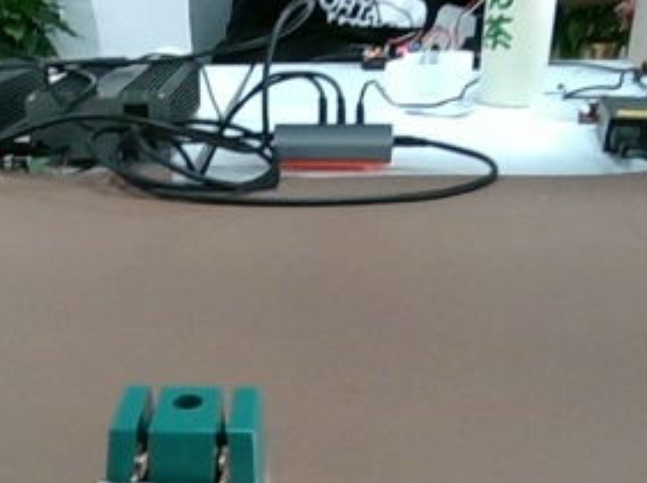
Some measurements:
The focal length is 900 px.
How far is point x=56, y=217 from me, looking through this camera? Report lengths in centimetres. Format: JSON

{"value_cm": 58.2}

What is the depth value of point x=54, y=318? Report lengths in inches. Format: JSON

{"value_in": 16.6}

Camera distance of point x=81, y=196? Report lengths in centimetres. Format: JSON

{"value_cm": 63.1}

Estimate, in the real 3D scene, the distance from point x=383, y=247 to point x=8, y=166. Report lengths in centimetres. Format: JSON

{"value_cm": 33.8}

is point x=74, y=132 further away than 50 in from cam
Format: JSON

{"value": false}

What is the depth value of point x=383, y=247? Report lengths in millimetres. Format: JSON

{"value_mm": 534}

